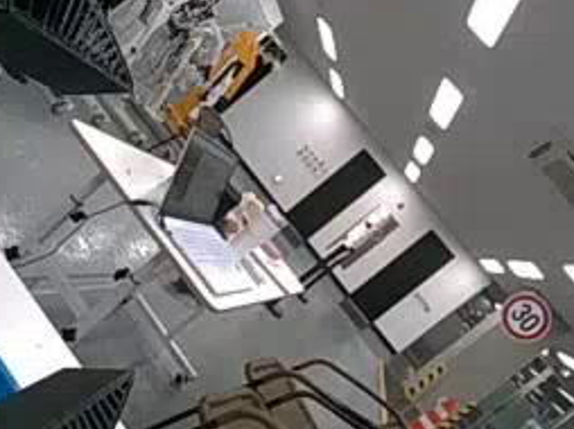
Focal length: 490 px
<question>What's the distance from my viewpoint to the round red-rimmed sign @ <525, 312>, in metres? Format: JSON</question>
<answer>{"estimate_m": 4.586}</answer>
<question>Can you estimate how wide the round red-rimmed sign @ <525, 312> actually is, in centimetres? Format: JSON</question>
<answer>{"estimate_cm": 45.3}</answer>
